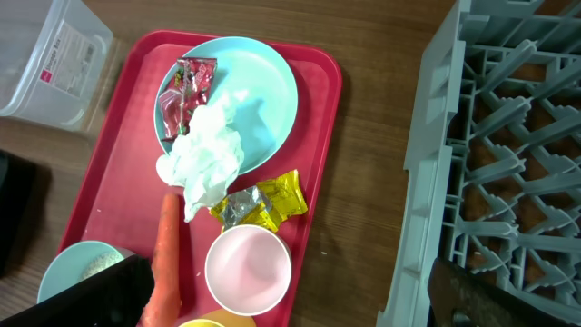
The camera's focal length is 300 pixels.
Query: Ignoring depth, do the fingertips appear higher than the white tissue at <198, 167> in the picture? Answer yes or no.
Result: no
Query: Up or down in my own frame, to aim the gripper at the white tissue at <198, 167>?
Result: down
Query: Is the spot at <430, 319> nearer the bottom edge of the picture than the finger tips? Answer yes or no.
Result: yes
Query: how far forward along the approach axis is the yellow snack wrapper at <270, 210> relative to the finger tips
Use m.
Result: 0.17 meters
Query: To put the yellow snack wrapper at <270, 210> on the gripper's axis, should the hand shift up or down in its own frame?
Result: down
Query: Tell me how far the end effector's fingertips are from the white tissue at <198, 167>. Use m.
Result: 0.25 meters
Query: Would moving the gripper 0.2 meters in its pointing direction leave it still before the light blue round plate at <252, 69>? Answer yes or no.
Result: yes
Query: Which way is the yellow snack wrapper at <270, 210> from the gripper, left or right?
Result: left
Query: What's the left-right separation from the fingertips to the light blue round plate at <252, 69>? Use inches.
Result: left by 2 inches
